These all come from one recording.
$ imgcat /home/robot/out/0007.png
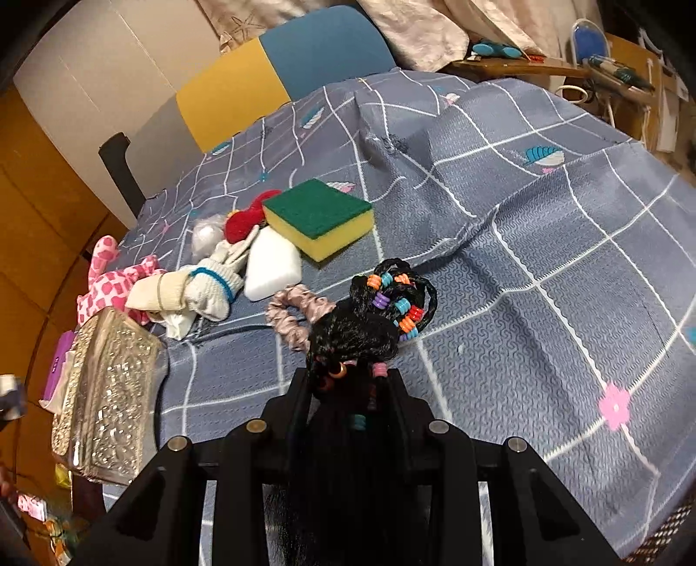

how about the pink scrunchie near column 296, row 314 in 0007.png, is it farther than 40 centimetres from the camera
nope
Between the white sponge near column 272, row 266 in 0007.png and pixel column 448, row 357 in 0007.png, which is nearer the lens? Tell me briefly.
Pixel column 448, row 357 in 0007.png, I think.
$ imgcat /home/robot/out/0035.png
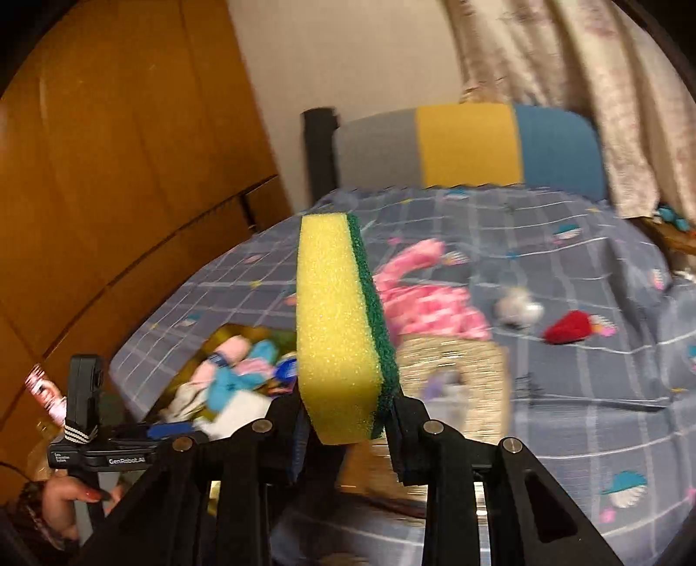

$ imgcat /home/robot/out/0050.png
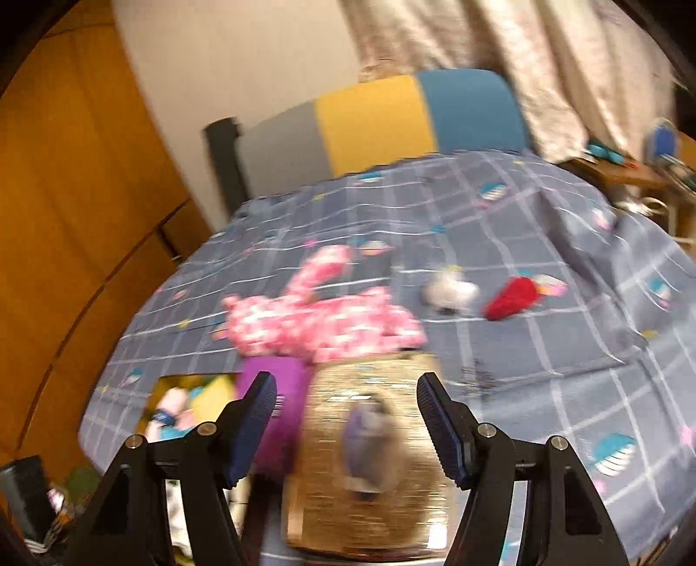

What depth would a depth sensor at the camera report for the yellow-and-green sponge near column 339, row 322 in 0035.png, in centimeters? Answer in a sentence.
It's 8.7 centimetres away.
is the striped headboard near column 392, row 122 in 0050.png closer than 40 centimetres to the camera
nope
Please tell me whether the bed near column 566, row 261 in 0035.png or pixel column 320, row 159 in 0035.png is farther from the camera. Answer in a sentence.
That would be pixel column 320, row 159 in 0035.png.
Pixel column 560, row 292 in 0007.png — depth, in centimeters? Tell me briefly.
Approximately 14.5 centimetres.
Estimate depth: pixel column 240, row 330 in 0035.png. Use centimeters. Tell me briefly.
Depth: 46.2 centimetres.
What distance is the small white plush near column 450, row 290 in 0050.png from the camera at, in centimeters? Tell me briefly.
Estimated at 34.2 centimetres.
